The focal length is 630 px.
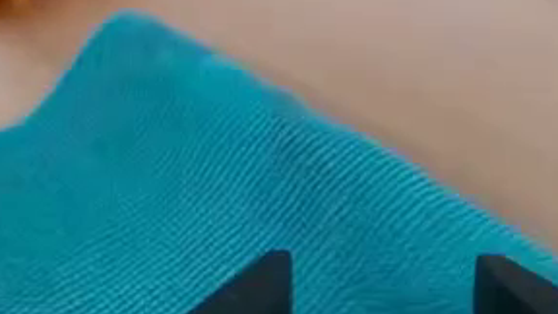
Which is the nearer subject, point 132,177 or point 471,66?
point 132,177

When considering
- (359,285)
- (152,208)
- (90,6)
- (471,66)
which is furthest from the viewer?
(90,6)

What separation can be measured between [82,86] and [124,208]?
0.049 meters

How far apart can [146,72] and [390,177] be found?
0.082 metres

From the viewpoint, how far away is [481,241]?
0.131 m

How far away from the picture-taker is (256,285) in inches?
3.47

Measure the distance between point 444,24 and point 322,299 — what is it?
0.117 meters

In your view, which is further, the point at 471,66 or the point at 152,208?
the point at 471,66

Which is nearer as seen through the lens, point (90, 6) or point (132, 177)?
point (132, 177)

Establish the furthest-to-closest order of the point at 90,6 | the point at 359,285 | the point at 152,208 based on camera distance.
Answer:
the point at 90,6 → the point at 152,208 → the point at 359,285

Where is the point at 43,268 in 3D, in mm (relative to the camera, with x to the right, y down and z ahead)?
(-55, 26, 154)

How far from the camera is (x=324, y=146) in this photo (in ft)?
0.501

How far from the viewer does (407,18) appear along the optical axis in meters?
0.215

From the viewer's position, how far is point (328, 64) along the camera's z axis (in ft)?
0.662

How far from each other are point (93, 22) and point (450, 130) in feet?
0.453

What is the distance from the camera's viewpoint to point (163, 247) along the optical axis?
15.2 cm

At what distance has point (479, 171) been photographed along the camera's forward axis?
6.31 inches

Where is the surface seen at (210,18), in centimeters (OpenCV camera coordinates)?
(-2.4, -4.9, 22.9)

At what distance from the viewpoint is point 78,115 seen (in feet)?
0.608

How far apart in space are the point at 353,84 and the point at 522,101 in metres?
0.050

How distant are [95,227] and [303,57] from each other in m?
0.086

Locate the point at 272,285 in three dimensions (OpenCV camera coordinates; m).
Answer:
(-0.001, 0.018, 0.088)

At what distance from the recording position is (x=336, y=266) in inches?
5.41
